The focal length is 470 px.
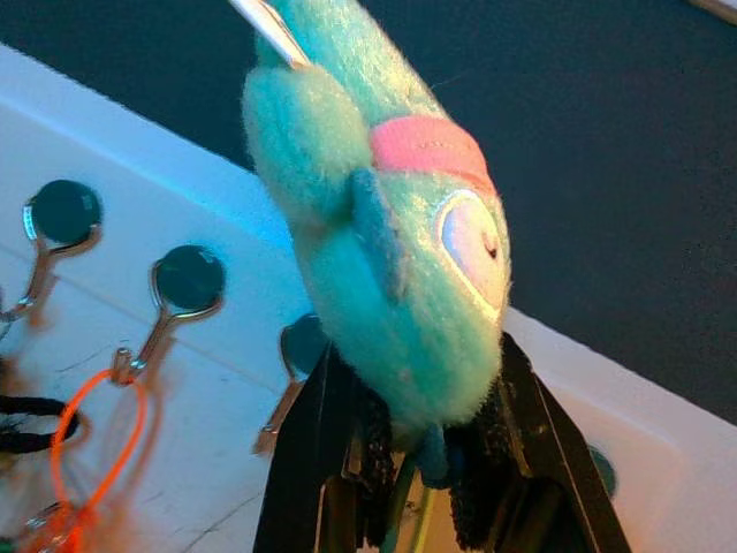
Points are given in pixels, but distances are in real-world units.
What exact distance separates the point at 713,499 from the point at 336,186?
149mm

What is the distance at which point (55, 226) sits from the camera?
0.14 metres

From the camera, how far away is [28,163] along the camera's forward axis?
0.14 meters

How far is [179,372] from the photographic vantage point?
0.14 m

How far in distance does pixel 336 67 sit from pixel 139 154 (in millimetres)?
97

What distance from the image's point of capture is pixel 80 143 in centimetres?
14.6

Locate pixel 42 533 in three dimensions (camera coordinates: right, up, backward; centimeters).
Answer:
(-9.4, -7.5, -13.3)

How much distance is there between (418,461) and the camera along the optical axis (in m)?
0.07

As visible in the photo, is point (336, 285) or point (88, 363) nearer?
point (336, 285)

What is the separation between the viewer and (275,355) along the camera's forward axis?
0.458ft

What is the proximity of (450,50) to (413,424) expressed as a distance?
0.13 m

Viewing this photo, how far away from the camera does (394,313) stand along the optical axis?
0.06 meters

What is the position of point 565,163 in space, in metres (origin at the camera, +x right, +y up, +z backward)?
(0.064, 0.035, -0.150)

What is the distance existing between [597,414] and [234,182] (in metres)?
0.13

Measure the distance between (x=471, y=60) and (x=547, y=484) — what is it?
5.18 inches

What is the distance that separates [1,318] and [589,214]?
0.604 feet

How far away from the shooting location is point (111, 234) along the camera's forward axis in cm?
14.3

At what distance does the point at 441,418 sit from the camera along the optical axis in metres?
0.07

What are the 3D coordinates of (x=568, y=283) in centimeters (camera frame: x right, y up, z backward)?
(6.3, -0.4, -14.6)

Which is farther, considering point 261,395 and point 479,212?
point 261,395

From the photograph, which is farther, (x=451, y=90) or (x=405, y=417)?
(x=451, y=90)
